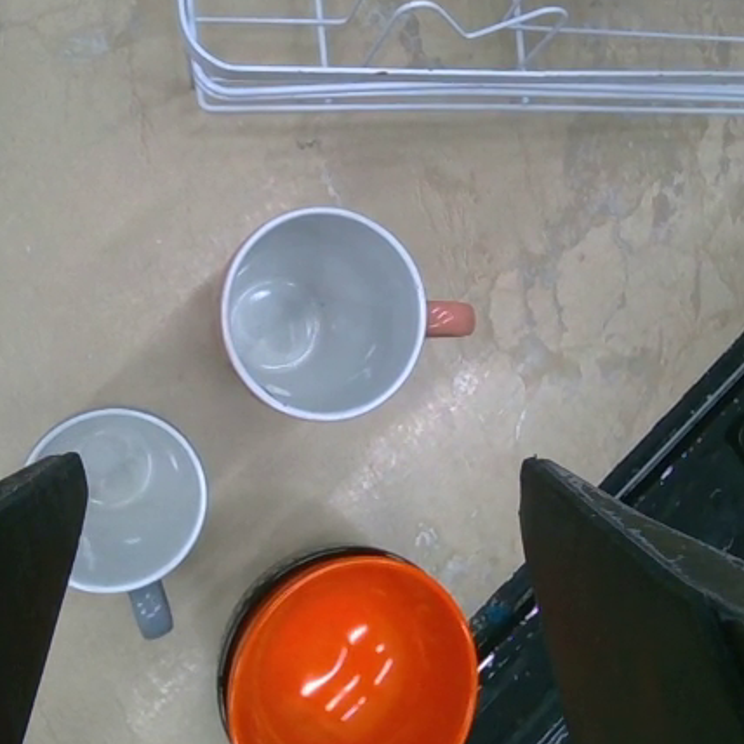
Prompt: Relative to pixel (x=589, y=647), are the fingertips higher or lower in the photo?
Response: higher

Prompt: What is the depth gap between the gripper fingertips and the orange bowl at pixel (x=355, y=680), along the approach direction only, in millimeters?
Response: 34mm

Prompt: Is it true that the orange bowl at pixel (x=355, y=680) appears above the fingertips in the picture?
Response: no

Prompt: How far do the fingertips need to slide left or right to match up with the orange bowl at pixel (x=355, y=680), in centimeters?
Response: 1.6cm right

